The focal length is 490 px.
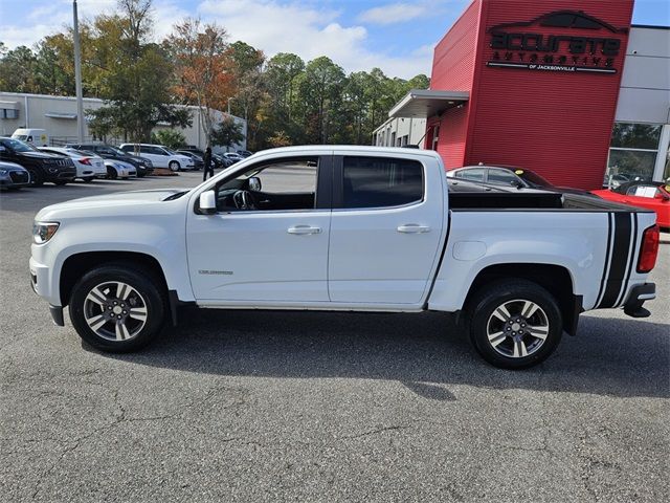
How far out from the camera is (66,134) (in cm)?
4756

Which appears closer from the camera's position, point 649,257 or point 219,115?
point 649,257

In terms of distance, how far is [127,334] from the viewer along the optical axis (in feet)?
13.9

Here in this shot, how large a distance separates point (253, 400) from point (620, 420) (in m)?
2.65

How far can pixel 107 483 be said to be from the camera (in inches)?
105

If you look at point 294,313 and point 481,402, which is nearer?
point 481,402

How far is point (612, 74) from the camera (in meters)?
18.4

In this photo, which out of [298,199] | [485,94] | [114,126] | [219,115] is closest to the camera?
[298,199]

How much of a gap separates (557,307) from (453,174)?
1115 cm

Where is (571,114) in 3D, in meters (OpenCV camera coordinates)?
(9.13, -5.29, 18.81)

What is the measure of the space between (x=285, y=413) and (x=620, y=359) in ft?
10.6

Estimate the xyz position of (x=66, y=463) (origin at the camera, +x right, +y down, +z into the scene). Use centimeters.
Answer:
(-155, 123, 281)

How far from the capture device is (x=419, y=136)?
1512 inches

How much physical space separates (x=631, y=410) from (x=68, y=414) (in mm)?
4054

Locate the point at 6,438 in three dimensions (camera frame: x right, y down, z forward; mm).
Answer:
(-2043, 1163, 3027)

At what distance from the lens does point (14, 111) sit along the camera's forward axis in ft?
152

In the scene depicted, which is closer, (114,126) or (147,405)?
(147,405)

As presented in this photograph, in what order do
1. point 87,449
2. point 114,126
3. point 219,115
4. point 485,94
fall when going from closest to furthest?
point 87,449, point 485,94, point 114,126, point 219,115

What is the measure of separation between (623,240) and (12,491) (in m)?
4.51

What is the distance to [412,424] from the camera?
131 inches

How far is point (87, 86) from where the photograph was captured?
46.2m

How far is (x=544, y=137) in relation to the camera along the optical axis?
1916 centimetres

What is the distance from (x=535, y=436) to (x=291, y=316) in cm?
282
